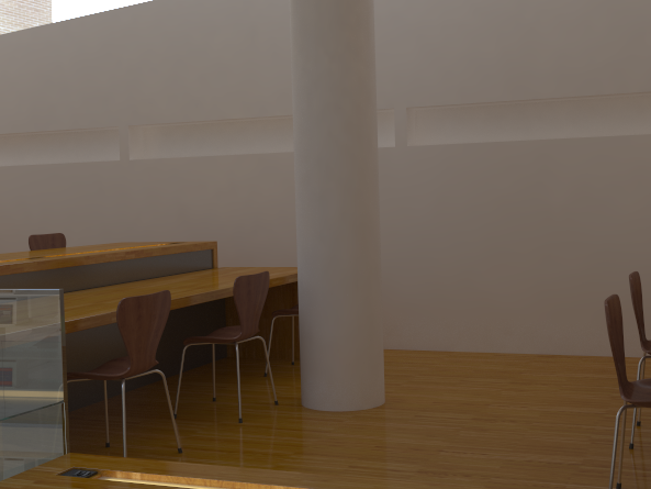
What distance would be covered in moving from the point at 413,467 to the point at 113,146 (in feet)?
15.4

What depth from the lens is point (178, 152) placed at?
7.47m

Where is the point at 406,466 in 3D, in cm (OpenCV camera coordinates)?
(32, 86, 379)

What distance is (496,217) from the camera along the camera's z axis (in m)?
6.37

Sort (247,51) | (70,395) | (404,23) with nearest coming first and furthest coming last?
(70,395), (404,23), (247,51)

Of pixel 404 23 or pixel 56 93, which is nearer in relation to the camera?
pixel 404 23

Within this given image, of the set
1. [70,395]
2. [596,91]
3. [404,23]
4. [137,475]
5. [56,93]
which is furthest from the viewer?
[56,93]

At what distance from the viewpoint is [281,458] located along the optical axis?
3.96 m

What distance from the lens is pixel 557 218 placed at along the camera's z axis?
20.4 ft

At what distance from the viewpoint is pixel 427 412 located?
4721 mm

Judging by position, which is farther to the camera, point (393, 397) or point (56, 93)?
point (56, 93)

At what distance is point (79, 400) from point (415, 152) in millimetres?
2797

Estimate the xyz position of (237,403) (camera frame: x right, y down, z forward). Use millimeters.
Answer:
(-455, 824, 5050)

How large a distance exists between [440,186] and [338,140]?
1896 millimetres

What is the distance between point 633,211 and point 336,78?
2.36m

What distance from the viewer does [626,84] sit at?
6.02 metres

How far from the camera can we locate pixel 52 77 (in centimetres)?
760

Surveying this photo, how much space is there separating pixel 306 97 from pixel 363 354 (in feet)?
4.26

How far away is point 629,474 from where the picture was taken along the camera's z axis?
11.8 feet

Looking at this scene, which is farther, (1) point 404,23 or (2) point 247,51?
(2) point 247,51

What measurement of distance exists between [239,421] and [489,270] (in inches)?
95.2

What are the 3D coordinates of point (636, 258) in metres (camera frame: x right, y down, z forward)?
(1.93, 0.09, 6.06)

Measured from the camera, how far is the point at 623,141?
605 centimetres
